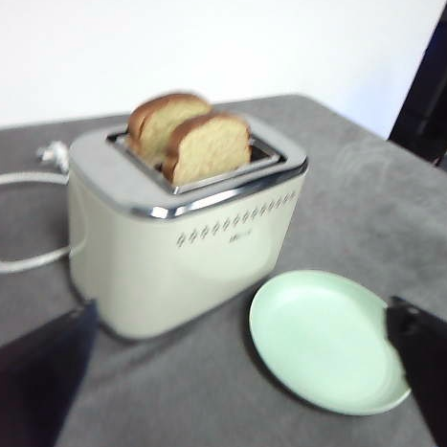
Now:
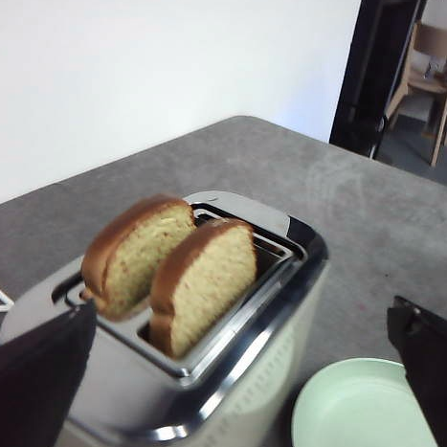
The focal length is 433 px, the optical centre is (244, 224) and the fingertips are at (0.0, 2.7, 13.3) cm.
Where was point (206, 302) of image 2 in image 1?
[204, 165]
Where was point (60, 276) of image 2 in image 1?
[114, 129]
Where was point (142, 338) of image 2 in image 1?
[156, 169]
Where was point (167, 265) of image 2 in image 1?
[181, 126]
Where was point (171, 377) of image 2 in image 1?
[166, 190]
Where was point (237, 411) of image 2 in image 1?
[205, 231]
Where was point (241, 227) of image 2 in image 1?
[241, 122]
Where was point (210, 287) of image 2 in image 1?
[208, 155]
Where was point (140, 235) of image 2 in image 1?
[170, 110]
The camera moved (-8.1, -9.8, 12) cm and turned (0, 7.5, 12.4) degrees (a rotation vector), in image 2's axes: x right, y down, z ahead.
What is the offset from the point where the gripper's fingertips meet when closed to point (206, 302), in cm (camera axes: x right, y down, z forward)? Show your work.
Same point in image 1: (204, 165)
Lens distortion: small
Corrected for the turn = (204, 165) rotated by (0, -7.5, -12.4) degrees = (134, 180)
Shift in y = 180 - 302 = -122 px
Pixels from centre = 180 - 224 = -44 px
Depth = (focal length * move down - pixels from centre * move ahead) / shift = (433 * (-9.8) - (-44) * 12) / (-122) = (-4243.4 - (-528)) / (-122) = -3715.4 / (-122) = 30.5 cm
Right of the camera = (x - centre x) * depth / focal length = (206 - 244) * 30.5 / 433 = -2.7 cm
Down from the camera = (y - centre y) * depth / focal length = (302 - 224) * 30.5 / 433 = 5.5 cm
From the fingertips = (right, down, depth) - fingertips = (-2.7, 5.5, 30.5) - (0.0, 2.7, 13.3) = (-2.7, 2.8, 17.2) cm
Between the fingers? no
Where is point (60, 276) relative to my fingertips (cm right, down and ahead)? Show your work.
Same point in image 1: (114, 129)
Lens distortion: small
Corrected for the turn = (114, 129) rotated by (0, -7.5, -12.4) degrees = (31, 162)
Shift in y = 162 - 276 = -114 px
Pixels from centre = 162 - 224 = -62 px
Depth = (focal length * move down - pixels from centre * move ahead) / shift = (433 * (-9.8) - (-62) * 12) / (-114) = (-4243.4 - (-744)) / (-114) = -3499.4 / (-114) = 30.7 cm
Right of the camera ~ -12.9 cm
Down from the camera ~ 3.6 cm
From the fingertips = (right, down, depth) - fingertips = (-12.9, 3.6, 30.7) - (0.0, 2.7, 13.3) = (-12.9, 0.9, 17.4) cm
Between the fingers? no
